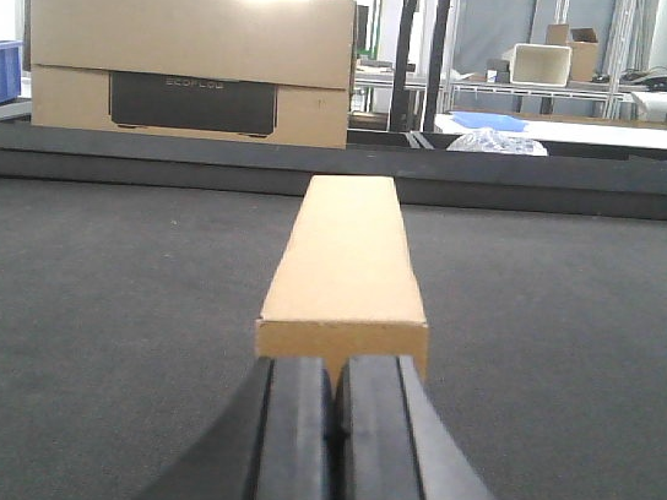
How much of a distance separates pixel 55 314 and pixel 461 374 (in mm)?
338

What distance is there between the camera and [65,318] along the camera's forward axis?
505 mm

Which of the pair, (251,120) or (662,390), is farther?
(251,120)

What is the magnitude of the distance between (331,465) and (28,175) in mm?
949

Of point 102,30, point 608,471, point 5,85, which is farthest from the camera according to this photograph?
point 5,85

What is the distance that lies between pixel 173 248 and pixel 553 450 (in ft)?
1.460

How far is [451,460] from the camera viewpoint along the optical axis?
0.088 metres

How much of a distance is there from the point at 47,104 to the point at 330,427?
92.6 centimetres

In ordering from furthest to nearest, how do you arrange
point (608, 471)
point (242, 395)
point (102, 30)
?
1. point (102, 30)
2. point (608, 471)
3. point (242, 395)

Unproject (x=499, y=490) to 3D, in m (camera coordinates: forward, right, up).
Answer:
(0.354, 0.095, -0.138)

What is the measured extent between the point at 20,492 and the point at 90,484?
35 millimetres

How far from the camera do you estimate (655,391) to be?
0.466 m

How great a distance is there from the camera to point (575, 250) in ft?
2.514

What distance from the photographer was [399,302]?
196 millimetres

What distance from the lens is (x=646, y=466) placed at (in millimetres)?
382

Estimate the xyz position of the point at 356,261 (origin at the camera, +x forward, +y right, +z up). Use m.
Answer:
(0.236, 0.009, -0.005)

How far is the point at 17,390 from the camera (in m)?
0.406

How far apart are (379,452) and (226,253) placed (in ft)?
1.973

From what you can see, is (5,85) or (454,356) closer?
(454,356)

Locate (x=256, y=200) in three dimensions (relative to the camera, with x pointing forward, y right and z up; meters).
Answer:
(0.877, -0.111, 0.073)

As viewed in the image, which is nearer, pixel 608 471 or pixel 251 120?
pixel 608 471

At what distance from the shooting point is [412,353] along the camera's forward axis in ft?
0.598

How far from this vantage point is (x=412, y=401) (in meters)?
0.099
